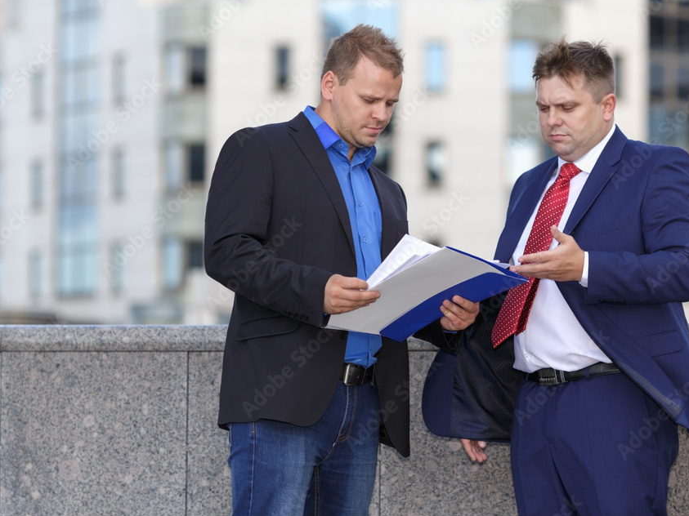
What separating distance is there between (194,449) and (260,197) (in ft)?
5.74

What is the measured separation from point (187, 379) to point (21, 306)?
34.1m

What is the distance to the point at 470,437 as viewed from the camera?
157 inches

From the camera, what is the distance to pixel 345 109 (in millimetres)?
3665

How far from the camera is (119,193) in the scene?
34.9 m

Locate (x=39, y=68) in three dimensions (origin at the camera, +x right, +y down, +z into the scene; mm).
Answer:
(-11009, -6863, 38095)

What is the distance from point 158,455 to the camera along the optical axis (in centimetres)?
475

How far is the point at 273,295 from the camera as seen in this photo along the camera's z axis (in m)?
3.29

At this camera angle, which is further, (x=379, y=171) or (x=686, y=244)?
(x=379, y=171)

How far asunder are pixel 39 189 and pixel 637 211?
36559 millimetres

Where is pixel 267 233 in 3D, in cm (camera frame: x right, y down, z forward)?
(-26, -8, 351)

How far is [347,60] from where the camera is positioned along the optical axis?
3.65 metres

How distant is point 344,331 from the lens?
11.6ft

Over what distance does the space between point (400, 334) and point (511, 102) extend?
28340 millimetres

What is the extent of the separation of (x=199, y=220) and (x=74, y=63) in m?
8.29

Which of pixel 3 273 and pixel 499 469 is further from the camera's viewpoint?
pixel 3 273

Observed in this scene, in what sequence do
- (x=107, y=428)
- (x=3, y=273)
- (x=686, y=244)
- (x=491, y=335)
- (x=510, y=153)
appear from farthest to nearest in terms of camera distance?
(x=3, y=273) > (x=510, y=153) > (x=107, y=428) > (x=491, y=335) > (x=686, y=244)

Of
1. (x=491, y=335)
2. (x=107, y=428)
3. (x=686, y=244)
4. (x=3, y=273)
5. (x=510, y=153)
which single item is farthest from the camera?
(x=3, y=273)

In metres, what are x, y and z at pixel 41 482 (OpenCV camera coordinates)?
(-1.36, 1.01, 4.73)

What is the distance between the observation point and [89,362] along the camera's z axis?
477 centimetres

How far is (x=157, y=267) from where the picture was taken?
33.5m

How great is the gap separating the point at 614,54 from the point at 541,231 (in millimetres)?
31074
